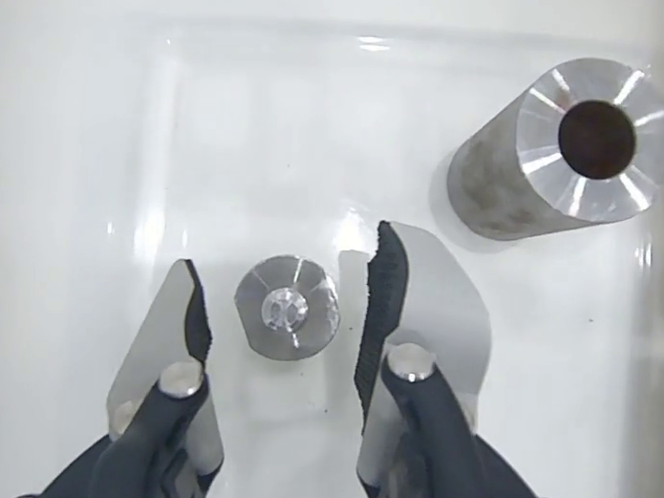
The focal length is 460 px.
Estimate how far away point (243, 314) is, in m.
0.103
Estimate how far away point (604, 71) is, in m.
0.100
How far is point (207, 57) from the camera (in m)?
0.154
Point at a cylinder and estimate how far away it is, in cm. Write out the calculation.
Pixel: (584, 150)
Edges: (545, 72), (573, 228)
Size in the image = √((573 - 545)² + (228 - 72)²) = 158 px
Real size ≈ 3.6 cm
Distance from the camera = focal length × real size / size in the image = 460 × 3.6 / 158 = 10.5 cm
